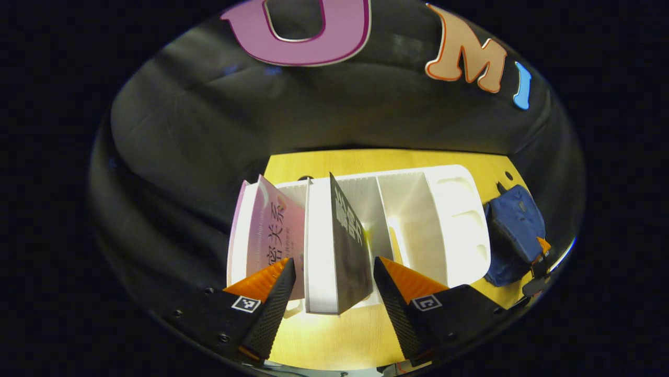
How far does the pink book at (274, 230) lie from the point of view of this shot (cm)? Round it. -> It's 17 centimeters away.
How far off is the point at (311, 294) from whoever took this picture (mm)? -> Close to 103 millimeters.
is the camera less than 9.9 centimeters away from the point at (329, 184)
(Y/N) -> N
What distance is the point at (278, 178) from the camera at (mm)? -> It's about 432 millimeters away.
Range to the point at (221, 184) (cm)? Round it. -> 42 centimeters, roughly.
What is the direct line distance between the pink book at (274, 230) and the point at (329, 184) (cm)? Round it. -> Best guess: 8 centimeters.
